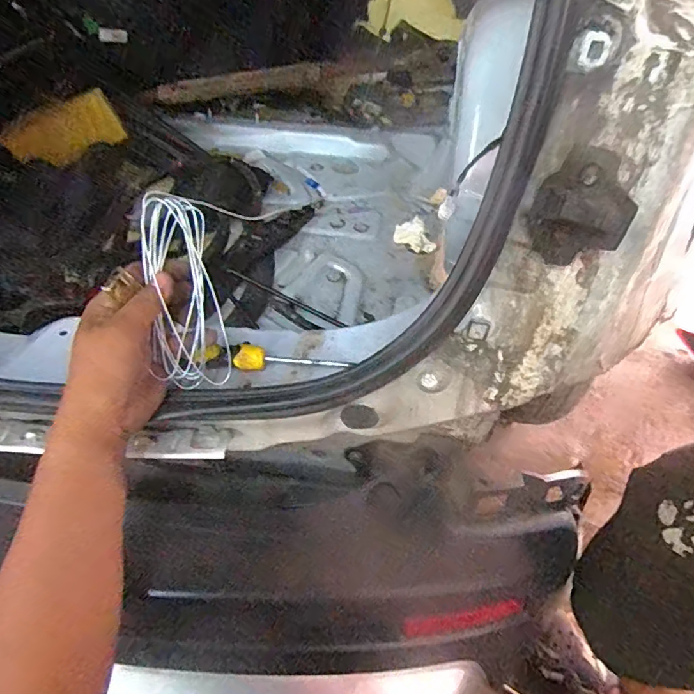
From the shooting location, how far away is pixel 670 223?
0.43 meters

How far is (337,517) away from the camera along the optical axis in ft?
1.86

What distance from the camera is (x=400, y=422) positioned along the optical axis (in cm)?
50.8

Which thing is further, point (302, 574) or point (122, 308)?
point (302, 574)

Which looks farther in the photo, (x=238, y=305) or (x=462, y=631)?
(x=238, y=305)

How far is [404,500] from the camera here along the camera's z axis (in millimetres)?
576

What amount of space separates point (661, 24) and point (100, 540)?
1.918ft

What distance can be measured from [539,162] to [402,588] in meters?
0.46

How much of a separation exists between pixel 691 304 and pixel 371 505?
63.44 inches

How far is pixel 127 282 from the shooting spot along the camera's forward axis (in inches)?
15.41

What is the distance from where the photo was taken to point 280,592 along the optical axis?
1.726 ft

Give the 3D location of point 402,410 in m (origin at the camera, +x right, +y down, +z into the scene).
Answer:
(0.057, 0.065, 0.498)

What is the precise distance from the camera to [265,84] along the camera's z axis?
125.1cm

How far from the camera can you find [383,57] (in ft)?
4.96

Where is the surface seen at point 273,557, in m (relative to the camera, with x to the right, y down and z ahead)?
(-0.080, 0.231, 0.533)

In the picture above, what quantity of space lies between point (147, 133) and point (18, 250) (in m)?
0.49

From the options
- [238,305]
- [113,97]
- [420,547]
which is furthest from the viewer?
[113,97]

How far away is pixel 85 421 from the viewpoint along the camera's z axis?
36.7cm

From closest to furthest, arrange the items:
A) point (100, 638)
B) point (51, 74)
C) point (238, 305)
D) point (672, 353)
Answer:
point (100, 638), point (238, 305), point (51, 74), point (672, 353)

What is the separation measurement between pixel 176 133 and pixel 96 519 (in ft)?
3.54

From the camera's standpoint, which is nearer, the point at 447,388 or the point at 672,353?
the point at 447,388

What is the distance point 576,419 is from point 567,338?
939 millimetres

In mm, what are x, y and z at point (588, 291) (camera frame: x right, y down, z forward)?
(224, -51, 450)
